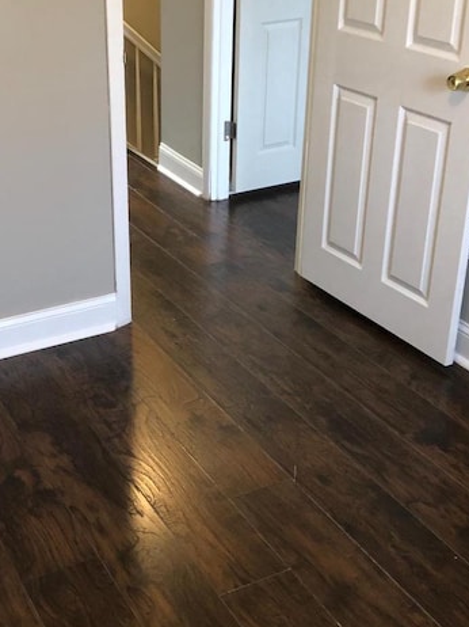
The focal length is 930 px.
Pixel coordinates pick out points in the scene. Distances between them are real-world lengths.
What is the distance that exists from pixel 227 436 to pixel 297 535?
416mm

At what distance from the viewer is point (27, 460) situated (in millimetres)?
2448

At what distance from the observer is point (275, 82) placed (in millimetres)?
3982

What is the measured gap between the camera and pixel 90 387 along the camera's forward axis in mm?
2772

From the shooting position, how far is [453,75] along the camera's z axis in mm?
2540

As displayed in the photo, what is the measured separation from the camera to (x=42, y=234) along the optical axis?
2.83m

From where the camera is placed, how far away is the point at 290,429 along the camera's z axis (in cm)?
261

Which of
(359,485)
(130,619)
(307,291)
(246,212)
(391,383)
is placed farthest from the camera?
(246,212)

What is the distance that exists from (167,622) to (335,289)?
1551 mm

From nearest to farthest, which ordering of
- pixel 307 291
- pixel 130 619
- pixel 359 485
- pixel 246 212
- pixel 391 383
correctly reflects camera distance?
pixel 130 619, pixel 359 485, pixel 391 383, pixel 307 291, pixel 246 212

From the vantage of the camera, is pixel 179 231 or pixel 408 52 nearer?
pixel 408 52

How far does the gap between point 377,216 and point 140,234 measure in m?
1.15

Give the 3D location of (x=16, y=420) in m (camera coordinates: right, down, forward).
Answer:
(-0.62, 0.30, 2.61)

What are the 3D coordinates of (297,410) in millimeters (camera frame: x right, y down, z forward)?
(179, 277, 2700)

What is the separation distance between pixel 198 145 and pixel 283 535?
2279 millimetres

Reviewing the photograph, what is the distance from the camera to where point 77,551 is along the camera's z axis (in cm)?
216

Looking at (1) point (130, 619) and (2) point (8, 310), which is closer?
(1) point (130, 619)

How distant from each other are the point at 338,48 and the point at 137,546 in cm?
167

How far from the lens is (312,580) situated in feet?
6.93

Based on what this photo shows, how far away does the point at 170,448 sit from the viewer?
2.51 m

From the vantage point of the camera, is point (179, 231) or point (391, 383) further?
point (179, 231)

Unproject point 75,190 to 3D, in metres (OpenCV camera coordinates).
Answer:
(-0.49, -0.38, 2.82)

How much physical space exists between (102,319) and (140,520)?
0.95 meters
